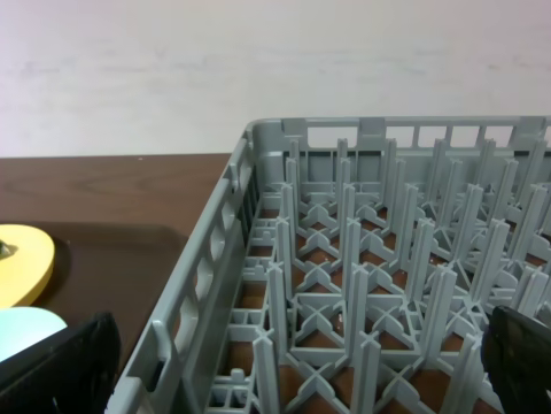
viewer distance to the blue bowl at 0,335 (meters): 0.270
the surface at 55,311 depth value (meters): 0.338
straight-line distance the blue bowl at 0,335 to the surface at 489,292 (meters): 0.366
sensor-to-surface at 542,145 distance (meters): 0.430
depth of the surface at 489,292 (meters): 0.290
the surface at 526,369 observed depth (meters): 0.076
farther from lens, the surface at 39,200 or the surface at 214,288: surface at 39,200
